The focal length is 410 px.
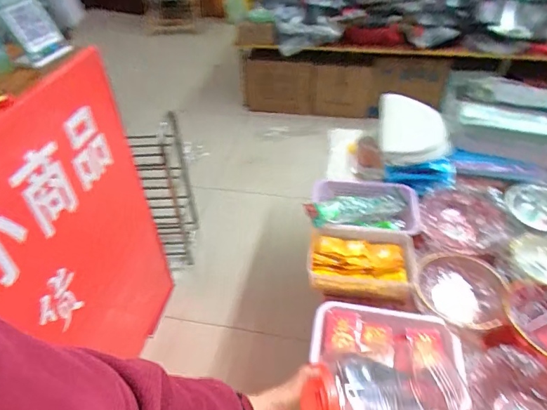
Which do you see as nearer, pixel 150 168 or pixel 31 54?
pixel 31 54

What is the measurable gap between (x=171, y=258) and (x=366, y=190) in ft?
3.069

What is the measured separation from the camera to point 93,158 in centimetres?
117.4

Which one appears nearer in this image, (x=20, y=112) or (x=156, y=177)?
(x=20, y=112)

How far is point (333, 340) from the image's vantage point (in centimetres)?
91.5

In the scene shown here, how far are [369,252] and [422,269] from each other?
143 mm

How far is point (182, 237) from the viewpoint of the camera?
1.899 m

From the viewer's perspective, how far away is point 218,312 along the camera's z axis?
169.1cm

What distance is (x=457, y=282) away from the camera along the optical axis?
3.576 feet

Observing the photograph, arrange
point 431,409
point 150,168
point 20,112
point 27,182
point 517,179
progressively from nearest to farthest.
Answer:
point 431,409, point 27,182, point 20,112, point 517,179, point 150,168

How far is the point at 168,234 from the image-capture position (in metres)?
1.890

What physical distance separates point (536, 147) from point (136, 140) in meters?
1.430

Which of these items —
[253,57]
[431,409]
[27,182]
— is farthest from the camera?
[253,57]

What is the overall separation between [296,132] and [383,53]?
29.89 inches

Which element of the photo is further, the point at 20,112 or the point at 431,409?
the point at 20,112

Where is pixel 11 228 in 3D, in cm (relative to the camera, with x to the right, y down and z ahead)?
(-56.3, 5.1, 86.8)

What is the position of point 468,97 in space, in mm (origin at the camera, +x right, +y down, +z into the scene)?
(636, -350, 1338)

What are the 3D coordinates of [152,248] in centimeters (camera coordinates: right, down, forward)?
(-51.1, 18.2, 170.5)

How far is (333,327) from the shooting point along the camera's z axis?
3.005 ft

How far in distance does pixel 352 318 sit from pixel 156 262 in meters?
0.999

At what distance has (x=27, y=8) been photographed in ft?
3.537

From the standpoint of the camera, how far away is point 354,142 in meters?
1.559

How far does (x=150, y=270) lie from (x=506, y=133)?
4.609ft
